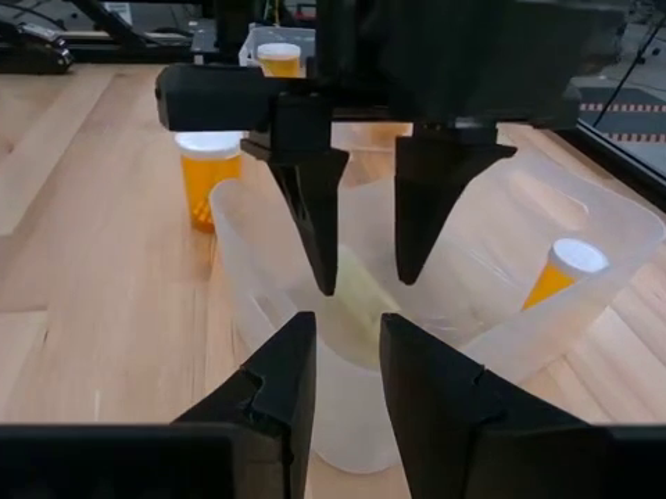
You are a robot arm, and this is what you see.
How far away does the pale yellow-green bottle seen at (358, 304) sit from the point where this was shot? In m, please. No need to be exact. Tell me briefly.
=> Depth: 0.28 m.
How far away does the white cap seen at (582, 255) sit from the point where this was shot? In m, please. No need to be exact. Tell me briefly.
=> Depth: 0.23 m.
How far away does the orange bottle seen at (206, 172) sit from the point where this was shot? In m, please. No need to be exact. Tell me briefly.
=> Depth: 0.29 m.
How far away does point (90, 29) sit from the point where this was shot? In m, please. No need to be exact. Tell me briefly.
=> Depth: 0.64 m.
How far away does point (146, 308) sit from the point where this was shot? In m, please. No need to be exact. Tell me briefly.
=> Depth: 0.26 m.
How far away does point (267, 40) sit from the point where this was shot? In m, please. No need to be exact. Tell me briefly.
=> Depth: 0.54 m.
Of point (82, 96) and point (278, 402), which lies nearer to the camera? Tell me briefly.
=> Point (278, 402) is the nearer one.
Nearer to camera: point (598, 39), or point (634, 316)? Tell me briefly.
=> Point (598, 39), by the look of it.
